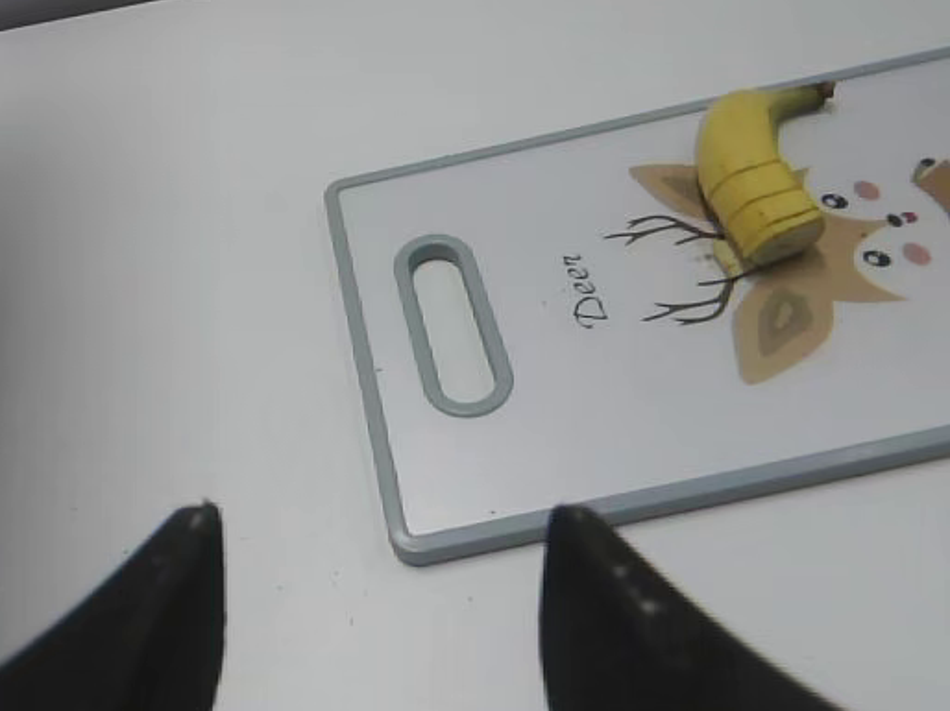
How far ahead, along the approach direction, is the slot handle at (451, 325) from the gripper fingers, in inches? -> 11.8 in
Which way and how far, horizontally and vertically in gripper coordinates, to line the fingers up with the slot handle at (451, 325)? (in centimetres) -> right: 3.7 cm; down: 7.3 cm
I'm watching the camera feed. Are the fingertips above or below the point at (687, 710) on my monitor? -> above
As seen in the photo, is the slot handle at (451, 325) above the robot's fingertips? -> yes
